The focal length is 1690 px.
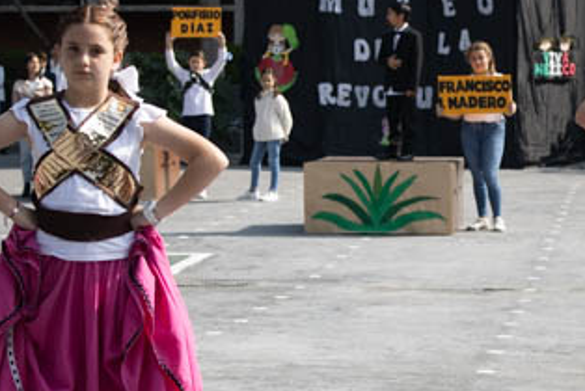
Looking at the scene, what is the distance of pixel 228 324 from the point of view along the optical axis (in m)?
10.4

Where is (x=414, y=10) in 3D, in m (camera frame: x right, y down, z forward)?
(1.72, -2.62, 23.92)

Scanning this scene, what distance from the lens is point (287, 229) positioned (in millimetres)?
15985

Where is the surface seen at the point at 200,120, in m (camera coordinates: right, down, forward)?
(-1.04, -0.86, 19.43)

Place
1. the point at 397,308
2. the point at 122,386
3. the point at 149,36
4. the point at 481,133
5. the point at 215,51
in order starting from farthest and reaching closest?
the point at 149,36 > the point at 215,51 > the point at 481,133 > the point at 397,308 > the point at 122,386

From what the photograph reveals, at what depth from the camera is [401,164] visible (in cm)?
1568

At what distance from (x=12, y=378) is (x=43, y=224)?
51cm

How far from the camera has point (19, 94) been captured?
1822cm

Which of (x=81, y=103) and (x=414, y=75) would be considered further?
(x=414, y=75)

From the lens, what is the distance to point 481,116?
15.4 metres

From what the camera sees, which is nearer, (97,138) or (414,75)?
(97,138)

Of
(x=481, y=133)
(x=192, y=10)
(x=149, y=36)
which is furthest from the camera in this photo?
(x=149, y=36)

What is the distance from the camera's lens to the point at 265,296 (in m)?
11.6

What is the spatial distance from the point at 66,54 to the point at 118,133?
30cm

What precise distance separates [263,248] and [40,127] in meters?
9.06

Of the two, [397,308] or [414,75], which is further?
[414,75]

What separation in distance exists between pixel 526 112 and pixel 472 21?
1580mm

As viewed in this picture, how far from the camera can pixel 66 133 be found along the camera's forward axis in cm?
539

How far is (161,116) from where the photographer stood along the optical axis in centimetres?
552

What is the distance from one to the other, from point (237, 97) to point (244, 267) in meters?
13.8

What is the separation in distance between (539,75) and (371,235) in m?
9.71

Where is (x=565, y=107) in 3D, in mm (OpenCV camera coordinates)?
(4180, -1361, 25816)

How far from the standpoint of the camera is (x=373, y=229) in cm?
1560
